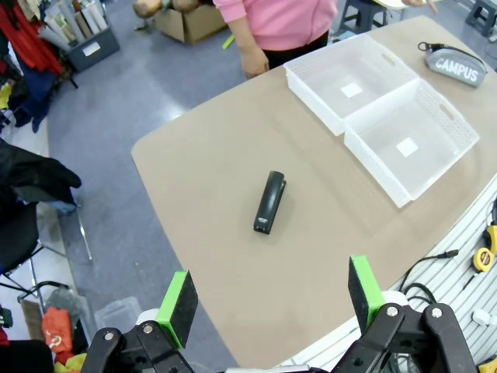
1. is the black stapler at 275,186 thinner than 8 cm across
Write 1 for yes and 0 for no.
1
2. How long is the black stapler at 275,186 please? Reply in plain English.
Lengthwise, the black stapler at 275,186 comes in at around 11.7 cm.
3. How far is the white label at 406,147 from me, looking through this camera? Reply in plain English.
Looking through the camera, the white label at 406,147 is about 58.9 cm away.
